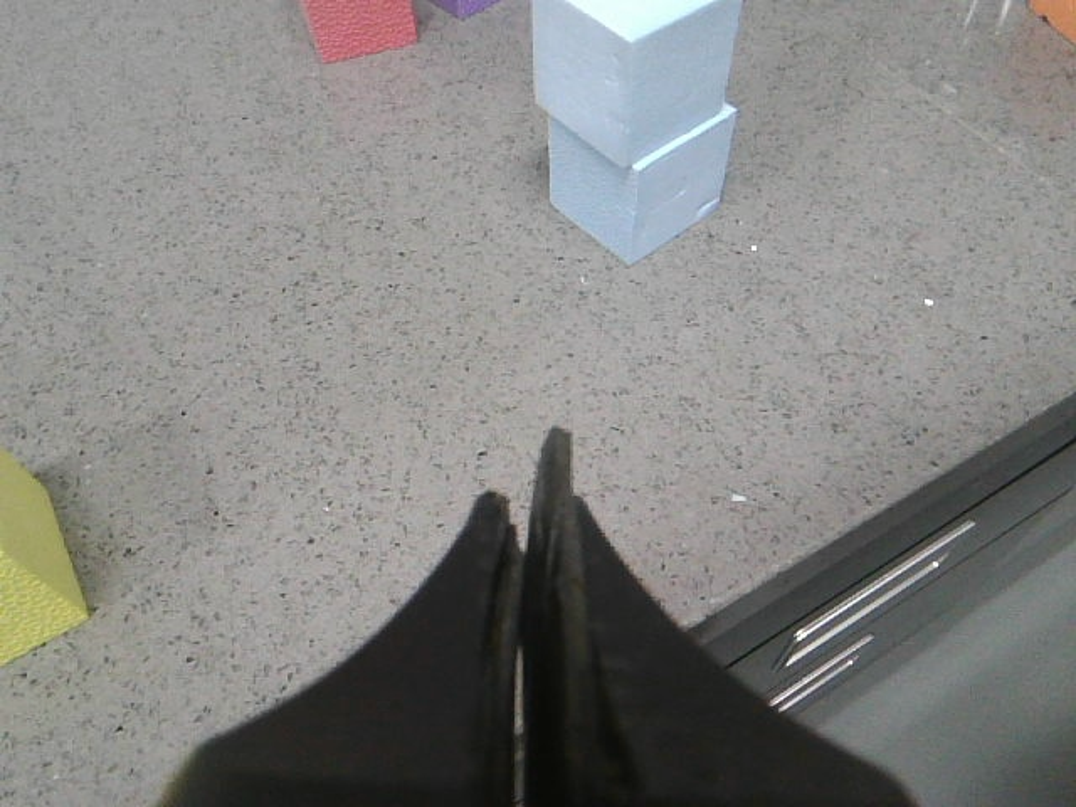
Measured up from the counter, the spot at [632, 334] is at 0.000 m.
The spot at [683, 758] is 0.225 m above the counter.
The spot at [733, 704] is 0.217 m above the counter.
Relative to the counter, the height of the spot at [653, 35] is 0.115 m.
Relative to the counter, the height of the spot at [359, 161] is 0.000 m.
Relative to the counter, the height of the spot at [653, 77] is 0.097 m.
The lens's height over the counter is 0.289 m.
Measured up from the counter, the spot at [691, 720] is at 0.220 m.
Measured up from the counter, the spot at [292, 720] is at 0.223 m.
